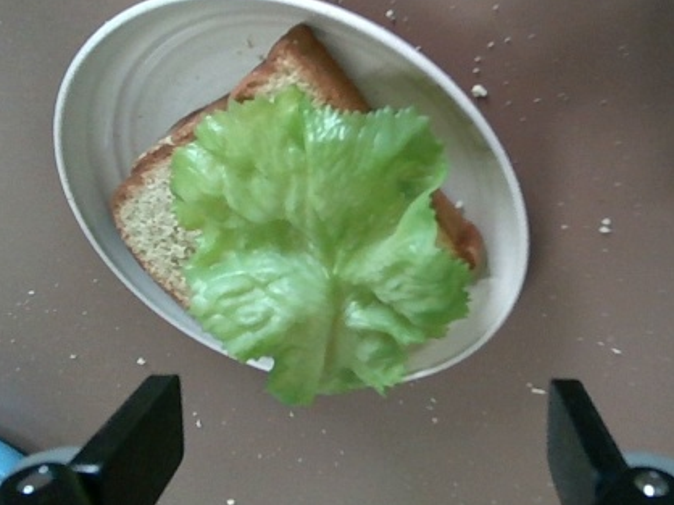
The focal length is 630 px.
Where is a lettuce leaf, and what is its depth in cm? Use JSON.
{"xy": [318, 271], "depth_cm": 20.4}
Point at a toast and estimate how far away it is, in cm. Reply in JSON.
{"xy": [160, 244], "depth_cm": 27.7}
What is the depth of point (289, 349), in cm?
21.2
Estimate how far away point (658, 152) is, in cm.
22.7
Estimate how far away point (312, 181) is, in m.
0.200
